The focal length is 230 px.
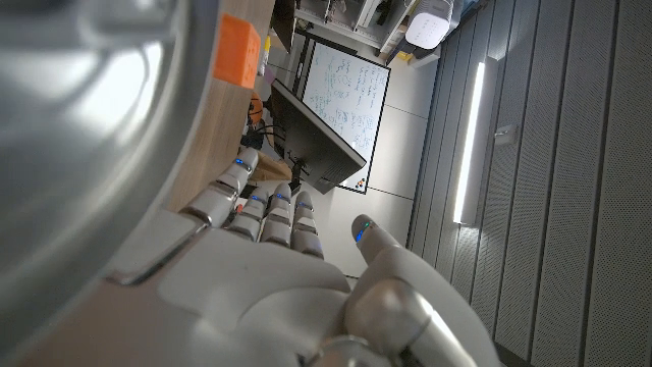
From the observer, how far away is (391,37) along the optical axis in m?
2.266

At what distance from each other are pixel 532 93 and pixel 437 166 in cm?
85.5

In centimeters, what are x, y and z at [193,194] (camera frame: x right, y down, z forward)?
(-16.9, 0.6, 29.7)

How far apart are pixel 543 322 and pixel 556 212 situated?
1.720ft

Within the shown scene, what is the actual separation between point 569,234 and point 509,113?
840mm

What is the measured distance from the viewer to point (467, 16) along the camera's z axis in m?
2.297

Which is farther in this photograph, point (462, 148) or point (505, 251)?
point (462, 148)

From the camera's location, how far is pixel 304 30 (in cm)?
224.2

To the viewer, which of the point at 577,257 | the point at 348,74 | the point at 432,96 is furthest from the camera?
the point at 432,96

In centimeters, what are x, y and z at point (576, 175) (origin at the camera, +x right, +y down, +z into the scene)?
(129.0, -6.2, 114.6)

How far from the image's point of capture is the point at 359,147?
2150 millimetres

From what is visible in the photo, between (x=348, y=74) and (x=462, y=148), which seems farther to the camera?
(x=348, y=74)

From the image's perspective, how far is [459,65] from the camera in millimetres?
2228

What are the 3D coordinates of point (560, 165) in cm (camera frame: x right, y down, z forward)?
(129.0, -11.6, 121.9)

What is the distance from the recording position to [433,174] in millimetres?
2217

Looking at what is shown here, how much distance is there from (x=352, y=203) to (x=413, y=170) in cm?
75.1

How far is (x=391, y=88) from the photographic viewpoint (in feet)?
8.224

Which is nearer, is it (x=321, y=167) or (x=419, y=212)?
(x=321, y=167)

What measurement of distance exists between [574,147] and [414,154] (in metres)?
1.345

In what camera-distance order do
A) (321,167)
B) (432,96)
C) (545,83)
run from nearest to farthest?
(321,167) → (545,83) → (432,96)

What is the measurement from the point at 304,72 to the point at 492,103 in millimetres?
1625

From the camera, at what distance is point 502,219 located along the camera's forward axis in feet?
4.771

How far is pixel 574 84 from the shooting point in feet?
4.080
